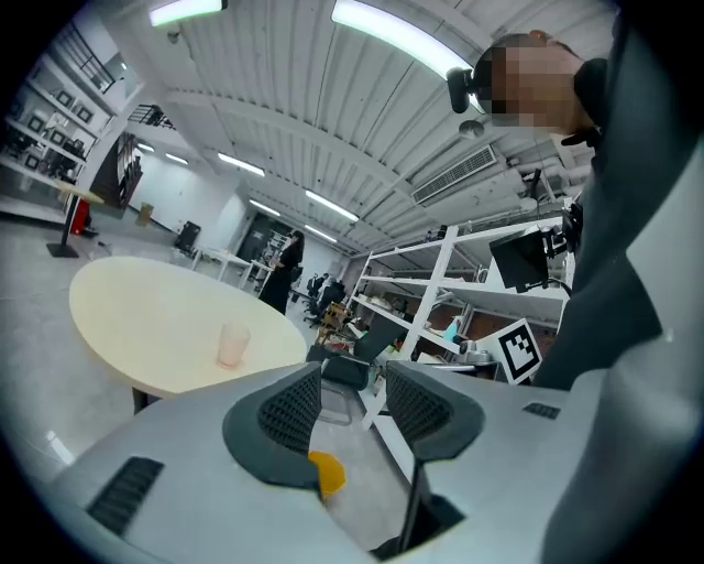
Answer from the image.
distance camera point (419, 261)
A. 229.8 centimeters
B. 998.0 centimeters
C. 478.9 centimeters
A
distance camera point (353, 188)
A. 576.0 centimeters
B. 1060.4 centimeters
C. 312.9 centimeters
C
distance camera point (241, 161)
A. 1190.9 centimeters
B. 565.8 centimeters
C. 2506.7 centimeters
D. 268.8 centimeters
D
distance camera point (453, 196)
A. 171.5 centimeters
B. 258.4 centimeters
A
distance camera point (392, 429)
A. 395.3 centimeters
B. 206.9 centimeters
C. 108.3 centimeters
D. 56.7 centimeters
C
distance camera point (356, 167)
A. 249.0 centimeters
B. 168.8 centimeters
A
